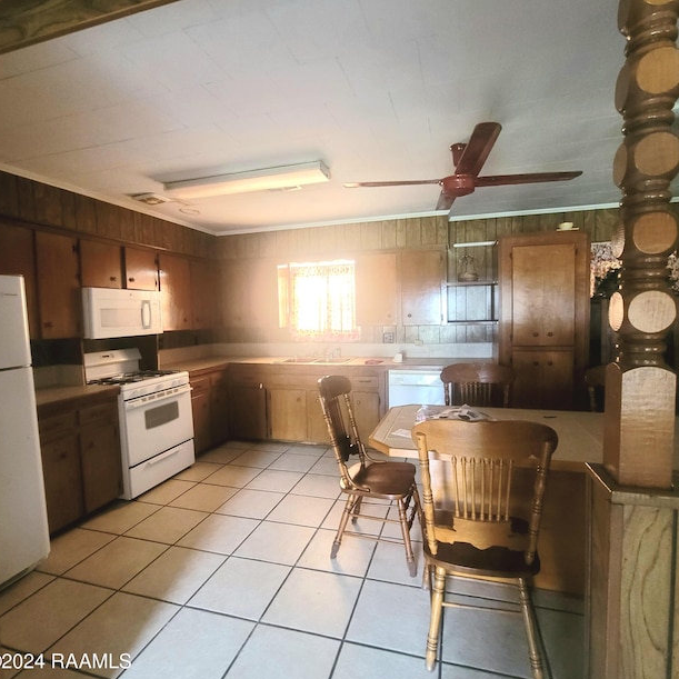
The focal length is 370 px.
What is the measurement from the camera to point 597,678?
0.91m

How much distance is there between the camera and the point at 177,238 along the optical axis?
13.3 feet

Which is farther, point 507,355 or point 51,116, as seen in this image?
point 507,355

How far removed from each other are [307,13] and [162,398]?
297cm

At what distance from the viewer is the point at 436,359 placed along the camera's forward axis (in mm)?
4039

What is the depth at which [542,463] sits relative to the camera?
1323mm

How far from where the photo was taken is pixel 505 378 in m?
2.65

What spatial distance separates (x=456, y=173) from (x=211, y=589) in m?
2.64

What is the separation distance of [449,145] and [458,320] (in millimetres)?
2031

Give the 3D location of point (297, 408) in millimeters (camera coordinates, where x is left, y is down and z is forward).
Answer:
(464, 758, 4073)

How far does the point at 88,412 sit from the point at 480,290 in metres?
3.74

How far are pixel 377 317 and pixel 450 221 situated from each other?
1301mm

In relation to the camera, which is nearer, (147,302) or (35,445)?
(35,445)

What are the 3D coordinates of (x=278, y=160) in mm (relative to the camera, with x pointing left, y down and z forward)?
(418, -1230, 2519)

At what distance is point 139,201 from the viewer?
10.9ft

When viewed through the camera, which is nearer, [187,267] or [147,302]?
[147,302]

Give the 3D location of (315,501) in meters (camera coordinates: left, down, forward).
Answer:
(0.19, 1.26, 2.87)

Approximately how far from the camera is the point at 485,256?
155 inches

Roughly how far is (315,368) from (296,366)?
0.73 ft

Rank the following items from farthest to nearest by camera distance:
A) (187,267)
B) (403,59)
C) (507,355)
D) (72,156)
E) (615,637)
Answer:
(187,267)
(507,355)
(72,156)
(403,59)
(615,637)

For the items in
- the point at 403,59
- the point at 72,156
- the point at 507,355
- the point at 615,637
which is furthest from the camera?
the point at 507,355

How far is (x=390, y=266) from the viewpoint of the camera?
13.5 feet

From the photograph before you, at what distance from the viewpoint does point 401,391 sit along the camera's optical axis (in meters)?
3.69
